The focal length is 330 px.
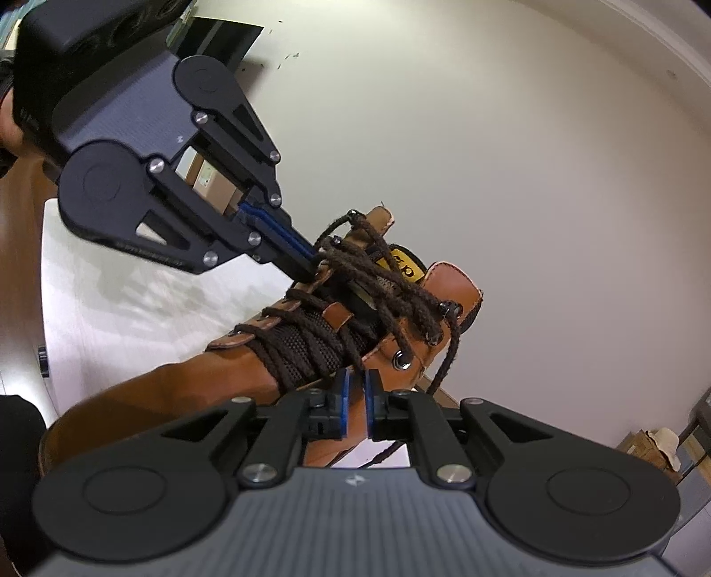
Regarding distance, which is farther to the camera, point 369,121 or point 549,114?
point 369,121

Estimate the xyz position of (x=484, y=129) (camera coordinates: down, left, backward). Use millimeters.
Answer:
(-879, -642, -1403)

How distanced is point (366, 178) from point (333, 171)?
226mm

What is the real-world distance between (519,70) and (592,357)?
4.989 ft

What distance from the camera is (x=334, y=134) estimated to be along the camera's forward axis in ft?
5.887

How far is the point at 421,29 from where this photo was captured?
4.709 ft

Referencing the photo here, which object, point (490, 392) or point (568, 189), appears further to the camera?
point (490, 392)

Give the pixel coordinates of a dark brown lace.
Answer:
(378, 284)

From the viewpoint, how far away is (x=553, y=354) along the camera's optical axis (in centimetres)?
139.5

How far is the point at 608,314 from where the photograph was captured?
1241 millimetres

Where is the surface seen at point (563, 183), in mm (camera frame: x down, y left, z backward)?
(-569, -977, -1260)

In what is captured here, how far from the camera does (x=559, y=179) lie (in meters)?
1.266

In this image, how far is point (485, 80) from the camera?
1345 millimetres

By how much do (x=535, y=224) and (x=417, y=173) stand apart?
2.162 ft

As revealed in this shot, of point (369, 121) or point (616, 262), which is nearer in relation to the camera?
point (616, 262)

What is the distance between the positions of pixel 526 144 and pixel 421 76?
2.311 ft

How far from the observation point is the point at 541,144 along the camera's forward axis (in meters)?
1.279

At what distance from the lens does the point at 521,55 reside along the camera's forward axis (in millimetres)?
1217

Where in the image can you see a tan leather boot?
(178, 390)
